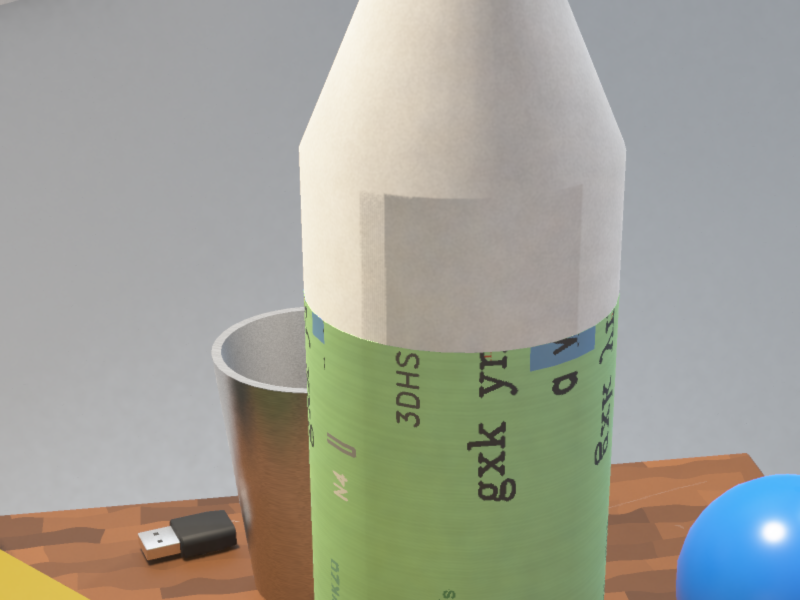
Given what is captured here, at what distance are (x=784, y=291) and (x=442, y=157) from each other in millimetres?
2153

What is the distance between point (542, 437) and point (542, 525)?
0.024m

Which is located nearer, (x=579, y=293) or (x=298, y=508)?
(x=579, y=293)

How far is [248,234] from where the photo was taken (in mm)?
2652

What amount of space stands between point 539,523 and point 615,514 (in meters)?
0.210

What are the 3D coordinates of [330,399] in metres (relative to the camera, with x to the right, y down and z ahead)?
(-0.016, 0.023, 0.368)

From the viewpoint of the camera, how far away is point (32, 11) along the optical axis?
4.242 meters

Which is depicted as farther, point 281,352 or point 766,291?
point 766,291

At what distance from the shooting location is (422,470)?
1.174ft

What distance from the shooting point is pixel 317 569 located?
0.399 m

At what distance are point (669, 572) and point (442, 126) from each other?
0.255m

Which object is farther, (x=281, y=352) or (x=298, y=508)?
(x=281, y=352)

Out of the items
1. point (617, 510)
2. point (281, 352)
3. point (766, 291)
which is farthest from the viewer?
point (766, 291)

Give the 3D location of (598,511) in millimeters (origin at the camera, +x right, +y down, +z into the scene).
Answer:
(49, 52, 383)

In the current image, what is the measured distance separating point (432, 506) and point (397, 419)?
2.3 centimetres

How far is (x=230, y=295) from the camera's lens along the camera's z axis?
7.899ft

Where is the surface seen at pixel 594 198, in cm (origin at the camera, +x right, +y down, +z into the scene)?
(4.3, -2.2, 34.4)

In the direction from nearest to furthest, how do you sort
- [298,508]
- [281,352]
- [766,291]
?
1. [298,508]
2. [281,352]
3. [766,291]

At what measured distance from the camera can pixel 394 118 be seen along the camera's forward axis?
0.335m

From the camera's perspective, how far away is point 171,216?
8.979 ft

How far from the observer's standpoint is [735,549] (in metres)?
0.445

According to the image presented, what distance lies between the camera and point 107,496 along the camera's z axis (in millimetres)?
1848
